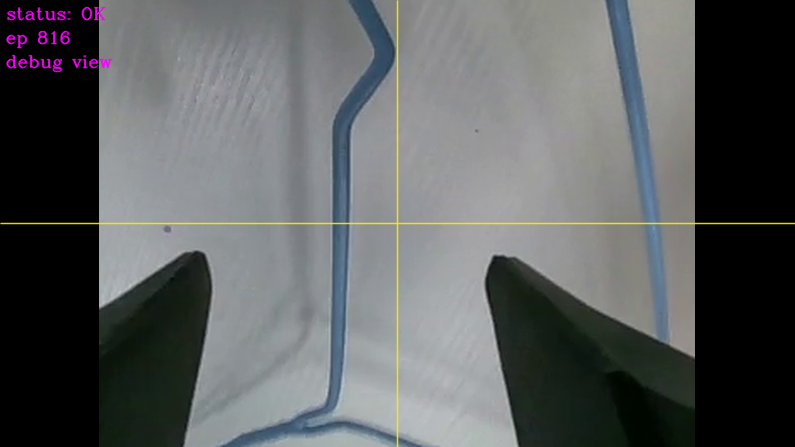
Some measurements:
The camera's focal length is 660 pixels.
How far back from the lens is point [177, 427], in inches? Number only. 4.8
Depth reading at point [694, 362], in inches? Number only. 3.6
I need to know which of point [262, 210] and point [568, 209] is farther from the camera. point [568, 209]
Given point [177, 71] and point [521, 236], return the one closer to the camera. point [177, 71]
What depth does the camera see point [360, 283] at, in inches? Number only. 9.3
